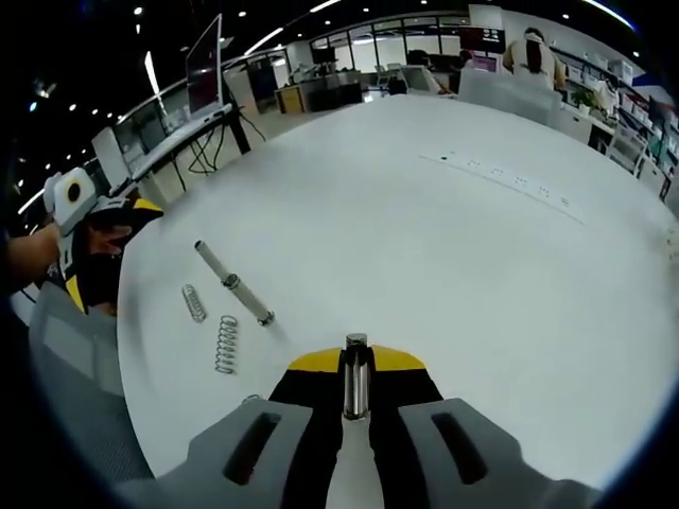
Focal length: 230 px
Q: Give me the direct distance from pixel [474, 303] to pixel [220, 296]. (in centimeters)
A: Best guess: 24.5 cm.
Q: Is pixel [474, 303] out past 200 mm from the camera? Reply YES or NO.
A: NO
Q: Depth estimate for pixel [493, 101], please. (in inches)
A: Depth: 23.8 in.
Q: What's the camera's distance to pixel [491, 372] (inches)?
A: 4.6 in.
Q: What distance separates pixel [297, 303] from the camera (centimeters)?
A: I'd say 19.0 cm.
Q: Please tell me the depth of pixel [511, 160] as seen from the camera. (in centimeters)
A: Looks like 31.0 cm.
